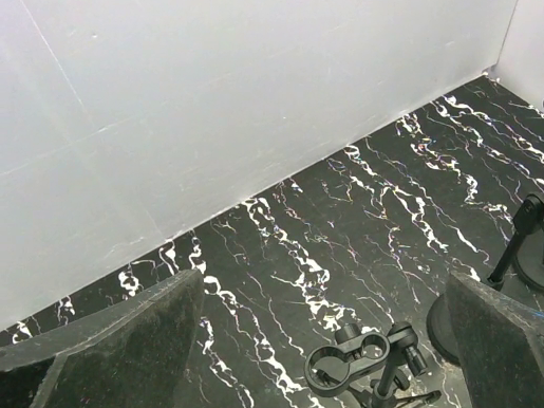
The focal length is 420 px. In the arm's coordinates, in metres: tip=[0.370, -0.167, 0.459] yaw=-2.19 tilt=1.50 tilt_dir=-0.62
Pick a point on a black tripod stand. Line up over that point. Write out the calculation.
Black tripod stand: pixel (396, 349)
Where the gripper would land: (331, 384)
Error right in the picture ~ 0.042 m
Error up in the picture ~ 0.021 m
Picture right, in the arm's axes = (cos(yaw), sin(yaw)) = (cos(-2.19), sin(-2.19)) = (-0.580, -0.814)
Picture up, in the arm's axes = (-sin(yaw), cos(yaw)) = (0.814, -0.580)
Move = error right * picture right + error up * picture up = 0.042 * (-0.580, -0.814) + 0.021 * (0.814, -0.580) = (-0.007, -0.046) m
Target = tip + move = (0.370, -0.167) + (-0.007, -0.046) = (0.363, -0.213) m
Length of the move = sqrt((-0.007)**2 + (-0.046)**2) = 0.047 m
Lined up to begin with (within 0.02 m)? 0.047 >= 0.02, so no
